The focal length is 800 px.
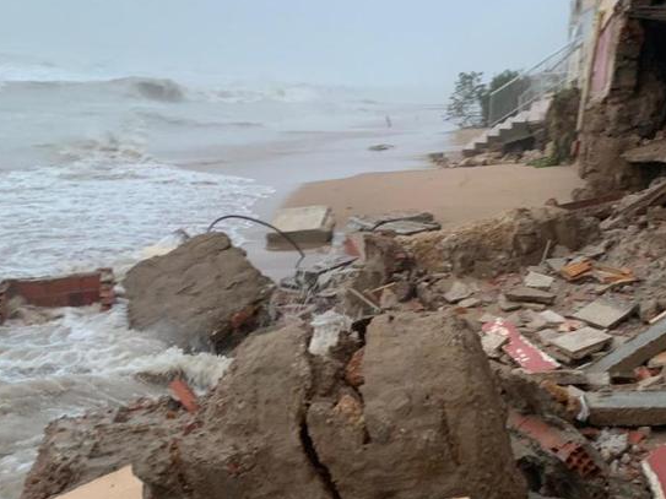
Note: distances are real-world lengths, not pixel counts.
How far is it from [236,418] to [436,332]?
1040 millimetres

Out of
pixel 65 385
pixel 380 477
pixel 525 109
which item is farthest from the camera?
pixel 525 109

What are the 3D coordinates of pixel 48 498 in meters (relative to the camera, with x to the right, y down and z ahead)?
(-1.47, 1.29, 4.26)

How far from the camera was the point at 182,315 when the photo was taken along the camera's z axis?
25.0 feet

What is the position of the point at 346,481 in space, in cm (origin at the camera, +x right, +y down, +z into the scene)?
(6, 105, 360)

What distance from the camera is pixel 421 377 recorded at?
357cm

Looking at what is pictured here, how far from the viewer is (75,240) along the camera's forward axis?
36.9 ft

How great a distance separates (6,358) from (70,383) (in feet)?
2.99

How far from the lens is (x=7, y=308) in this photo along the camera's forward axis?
319 inches

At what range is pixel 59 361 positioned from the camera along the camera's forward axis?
23.2 feet

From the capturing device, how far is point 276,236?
1091cm

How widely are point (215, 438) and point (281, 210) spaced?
8383mm

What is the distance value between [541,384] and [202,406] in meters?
1.99

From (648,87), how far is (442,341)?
25.6 feet

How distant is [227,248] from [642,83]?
581 cm

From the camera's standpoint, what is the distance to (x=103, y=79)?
4695 cm

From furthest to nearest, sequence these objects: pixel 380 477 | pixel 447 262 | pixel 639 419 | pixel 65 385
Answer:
pixel 447 262, pixel 65 385, pixel 639 419, pixel 380 477

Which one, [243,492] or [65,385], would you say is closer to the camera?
[243,492]

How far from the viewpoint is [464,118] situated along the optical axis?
32794 mm

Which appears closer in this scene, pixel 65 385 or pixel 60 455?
pixel 60 455

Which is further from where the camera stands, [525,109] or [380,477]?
[525,109]

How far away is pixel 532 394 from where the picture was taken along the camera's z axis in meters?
4.58

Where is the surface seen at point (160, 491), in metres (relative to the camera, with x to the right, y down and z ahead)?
(-0.83, 1.16, 3.91)
